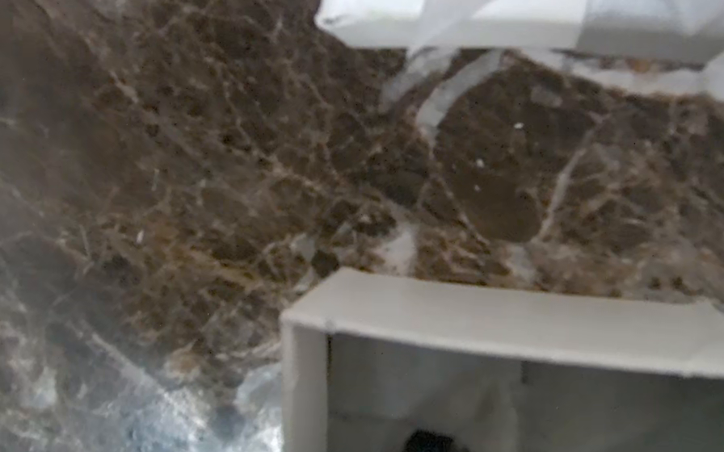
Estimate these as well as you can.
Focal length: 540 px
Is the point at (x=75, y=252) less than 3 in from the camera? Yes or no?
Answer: no
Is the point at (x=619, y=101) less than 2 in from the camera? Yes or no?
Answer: no
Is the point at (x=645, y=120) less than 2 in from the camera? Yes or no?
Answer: no
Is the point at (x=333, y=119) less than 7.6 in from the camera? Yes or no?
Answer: yes
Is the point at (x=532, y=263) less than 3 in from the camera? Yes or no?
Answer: no
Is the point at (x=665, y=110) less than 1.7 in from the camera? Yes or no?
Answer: no
